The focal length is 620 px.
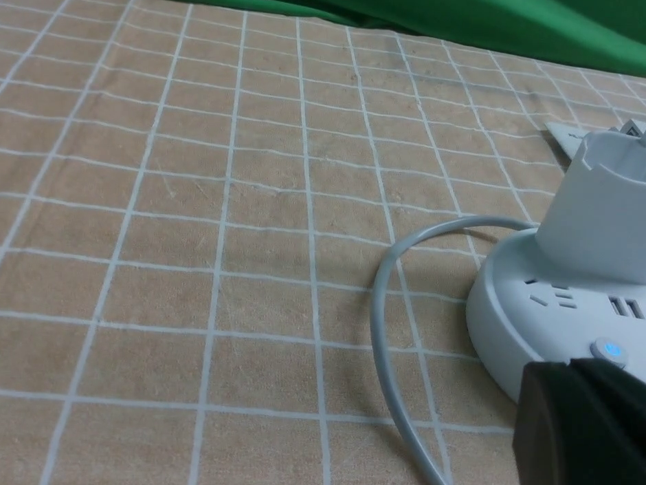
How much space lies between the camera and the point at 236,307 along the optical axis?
0.980ft

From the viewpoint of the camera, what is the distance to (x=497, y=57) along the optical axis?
2.076 feet

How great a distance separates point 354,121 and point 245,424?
0.918 ft

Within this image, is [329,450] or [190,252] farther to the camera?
[190,252]

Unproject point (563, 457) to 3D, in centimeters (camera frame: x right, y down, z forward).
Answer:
(3.4, 3.0, 8.7)

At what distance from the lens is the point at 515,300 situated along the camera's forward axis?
0.951ft

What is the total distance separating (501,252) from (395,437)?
0.118 metres

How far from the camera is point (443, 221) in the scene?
386 millimetres

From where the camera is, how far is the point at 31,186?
34.1cm

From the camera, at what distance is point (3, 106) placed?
39.9cm

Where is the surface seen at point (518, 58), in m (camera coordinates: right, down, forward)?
(0.201, -0.190, 0.640)

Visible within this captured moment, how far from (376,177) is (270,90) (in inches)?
5.04

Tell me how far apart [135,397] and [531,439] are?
18.4 cm

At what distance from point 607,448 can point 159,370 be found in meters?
0.207

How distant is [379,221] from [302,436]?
0.159 m

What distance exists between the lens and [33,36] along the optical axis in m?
0.480

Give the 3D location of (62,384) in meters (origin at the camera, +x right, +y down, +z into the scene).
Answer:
(-0.104, 0.056, 0.249)

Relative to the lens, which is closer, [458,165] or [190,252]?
[190,252]

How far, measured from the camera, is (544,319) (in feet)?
0.923

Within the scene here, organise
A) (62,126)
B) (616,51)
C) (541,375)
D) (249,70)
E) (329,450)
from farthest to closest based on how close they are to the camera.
(616,51), (249,70), (62,126), (329,450), (541,375)

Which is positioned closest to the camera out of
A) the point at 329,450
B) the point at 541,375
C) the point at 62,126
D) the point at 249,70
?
the point at 541,375

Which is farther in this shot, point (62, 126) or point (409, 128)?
point (409, 128)

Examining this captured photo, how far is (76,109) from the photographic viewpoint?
1.346 feet
